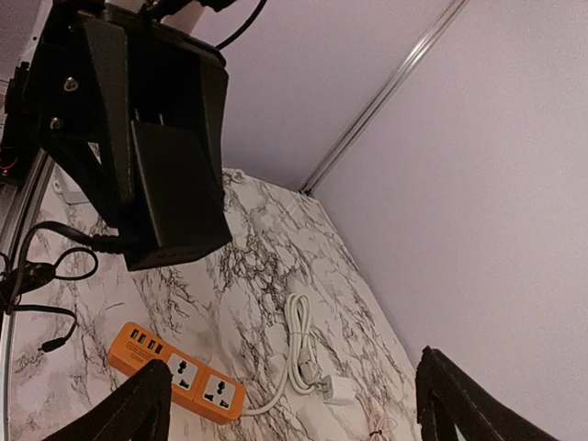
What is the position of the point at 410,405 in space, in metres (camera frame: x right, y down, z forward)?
(0.238, 0.360, 0.506)

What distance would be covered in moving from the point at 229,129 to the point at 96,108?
0.72 meters

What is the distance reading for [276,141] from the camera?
2.833 ft

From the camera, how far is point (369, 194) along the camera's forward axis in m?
0.84

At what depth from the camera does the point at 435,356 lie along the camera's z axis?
0.09 m

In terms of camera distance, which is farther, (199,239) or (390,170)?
(390,170)

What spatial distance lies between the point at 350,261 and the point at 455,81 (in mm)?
551

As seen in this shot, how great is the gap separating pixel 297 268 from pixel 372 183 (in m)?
0.35

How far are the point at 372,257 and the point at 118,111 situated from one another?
758mm

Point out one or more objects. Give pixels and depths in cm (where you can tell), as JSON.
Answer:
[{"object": "small white block", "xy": [333, 392], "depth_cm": 40.8}, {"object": "white cable", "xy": [296, 344]}, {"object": "black plug", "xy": [176, 197], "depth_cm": 10.3}]

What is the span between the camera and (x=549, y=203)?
0.48 m

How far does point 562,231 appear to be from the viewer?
0.45 meters

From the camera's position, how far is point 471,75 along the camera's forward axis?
2.147 ft

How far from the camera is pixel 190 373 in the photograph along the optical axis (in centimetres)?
30.7

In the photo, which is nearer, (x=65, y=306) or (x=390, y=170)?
(x=65, y=306)

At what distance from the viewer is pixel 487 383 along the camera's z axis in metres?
0.49

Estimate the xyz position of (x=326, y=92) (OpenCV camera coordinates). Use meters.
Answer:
(0.108, -0.340, 0.806)
